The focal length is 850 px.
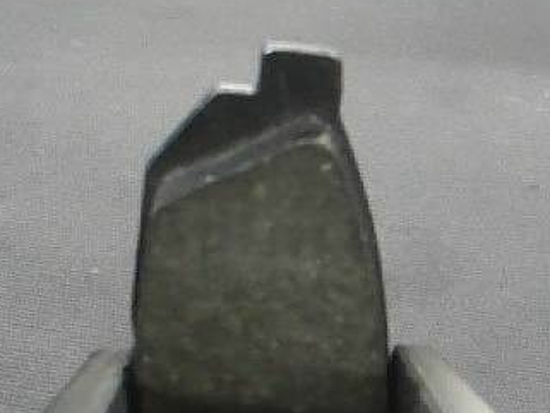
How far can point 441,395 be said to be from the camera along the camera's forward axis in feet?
0.334

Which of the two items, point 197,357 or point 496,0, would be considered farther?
point 496,0

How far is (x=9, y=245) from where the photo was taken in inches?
18.10

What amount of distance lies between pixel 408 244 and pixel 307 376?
35.4cm

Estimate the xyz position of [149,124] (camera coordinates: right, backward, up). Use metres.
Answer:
(-0.081, -0.546, 0.053)

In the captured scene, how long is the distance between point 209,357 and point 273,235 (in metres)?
0.019

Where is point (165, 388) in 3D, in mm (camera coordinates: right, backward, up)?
(-15, -113, -24)

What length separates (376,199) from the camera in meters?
0.490

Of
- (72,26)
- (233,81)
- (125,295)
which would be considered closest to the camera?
(125,295)

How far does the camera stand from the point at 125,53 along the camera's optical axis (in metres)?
0.610

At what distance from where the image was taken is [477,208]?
0.485 meters

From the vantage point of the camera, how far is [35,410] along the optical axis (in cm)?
38.1

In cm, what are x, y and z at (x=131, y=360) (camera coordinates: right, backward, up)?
(-1.9, -11.2, -2.1)

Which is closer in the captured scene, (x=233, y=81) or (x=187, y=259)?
(x=187, y=259)

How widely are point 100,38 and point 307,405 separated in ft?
1.806

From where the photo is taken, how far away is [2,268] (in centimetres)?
44.7

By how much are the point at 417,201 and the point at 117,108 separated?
0.683 feet

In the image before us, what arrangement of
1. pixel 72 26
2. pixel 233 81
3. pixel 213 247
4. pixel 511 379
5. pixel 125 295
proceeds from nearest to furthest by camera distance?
pixel 213 247, pixel 511 379, pixel 125 295, pixel 233 81, pixel 72 26

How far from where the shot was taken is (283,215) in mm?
111

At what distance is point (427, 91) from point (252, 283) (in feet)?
1.585

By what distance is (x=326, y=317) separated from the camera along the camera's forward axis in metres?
0.115

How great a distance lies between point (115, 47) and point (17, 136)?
119mm

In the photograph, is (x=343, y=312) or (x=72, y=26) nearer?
(x=343, y=312)
